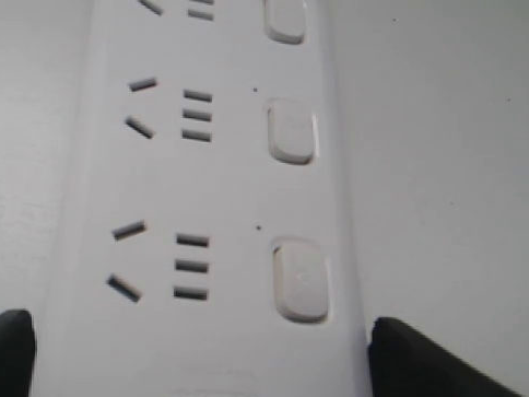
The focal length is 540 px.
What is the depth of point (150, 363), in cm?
9.0
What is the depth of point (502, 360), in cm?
14.8
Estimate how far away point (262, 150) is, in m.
0.117
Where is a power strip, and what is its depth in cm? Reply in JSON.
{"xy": [201, 394], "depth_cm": 9.0}
